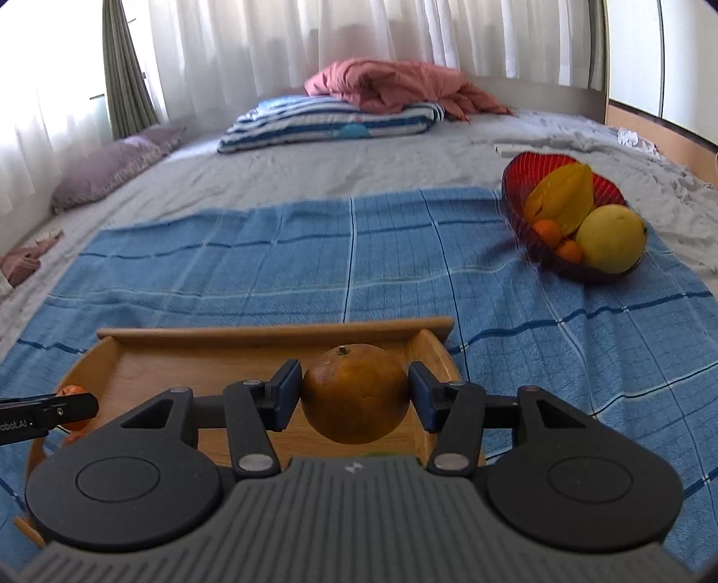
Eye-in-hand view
the starfruit near (x=561, y=197)/the large yellow fruit near (x=610, y=238) farther from lens = The starfruit
closer one (the red bowl near (x=516, y=180), the spot at (x=587, y=57)) = The red bowl near (x=516, y=180)
the large yellow fruit near (x=610, y=238) → the blue checked blanket near (x=269, y=269) length = 393 mm
